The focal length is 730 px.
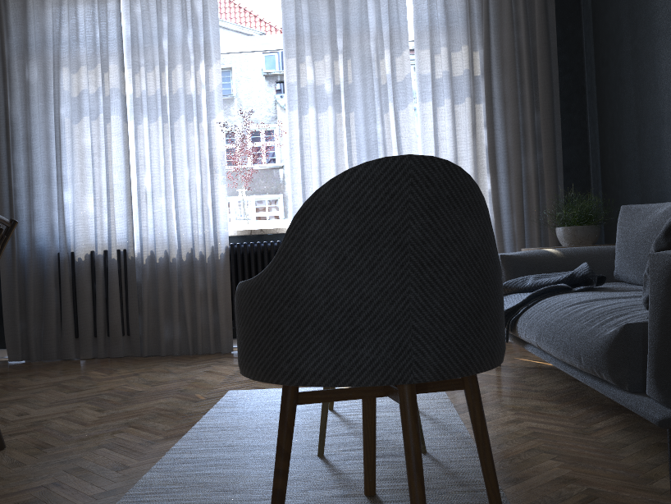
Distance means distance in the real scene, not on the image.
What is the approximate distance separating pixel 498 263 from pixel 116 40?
4.13 metres

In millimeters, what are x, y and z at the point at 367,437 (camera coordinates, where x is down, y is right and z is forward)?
(469, 80, 1841)

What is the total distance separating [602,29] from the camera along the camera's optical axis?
4.64 metres

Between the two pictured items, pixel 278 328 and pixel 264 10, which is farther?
pixel 264 10

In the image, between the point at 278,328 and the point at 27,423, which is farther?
the point at 27,423

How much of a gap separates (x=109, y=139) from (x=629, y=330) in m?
3.95

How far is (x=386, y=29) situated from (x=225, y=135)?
1.39 metres

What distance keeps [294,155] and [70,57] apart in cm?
170

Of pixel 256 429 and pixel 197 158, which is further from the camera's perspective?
pixel 197 158

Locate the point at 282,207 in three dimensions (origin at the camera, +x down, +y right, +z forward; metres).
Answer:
(-0.33, -0.39, 5.32)

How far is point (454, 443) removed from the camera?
2326 millimetres

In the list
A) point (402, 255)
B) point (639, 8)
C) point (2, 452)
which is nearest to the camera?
point (402, 255)

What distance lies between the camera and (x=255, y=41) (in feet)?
17.4

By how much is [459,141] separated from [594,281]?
202 cm

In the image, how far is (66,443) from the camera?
8.51ft

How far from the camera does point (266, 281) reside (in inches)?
60.7

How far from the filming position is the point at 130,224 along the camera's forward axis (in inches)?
195

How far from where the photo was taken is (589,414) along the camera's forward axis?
104 inches

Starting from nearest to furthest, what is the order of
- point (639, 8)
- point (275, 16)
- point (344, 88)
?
1. point (639, 8)
2. point (344, 88)
3. point (275, 16)

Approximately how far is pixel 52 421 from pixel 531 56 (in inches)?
146

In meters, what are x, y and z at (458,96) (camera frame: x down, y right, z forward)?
(-1.03, 0.82, 4.84)

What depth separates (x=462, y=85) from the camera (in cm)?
485

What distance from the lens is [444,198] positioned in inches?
57.3
